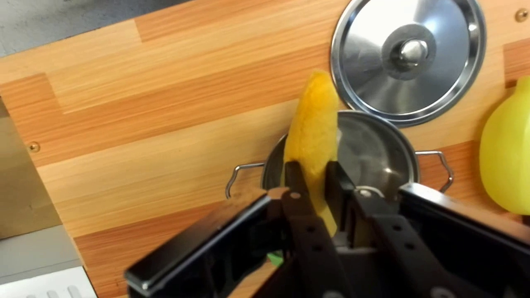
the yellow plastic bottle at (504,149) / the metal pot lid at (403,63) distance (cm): 8.6
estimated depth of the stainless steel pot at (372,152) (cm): 20.7
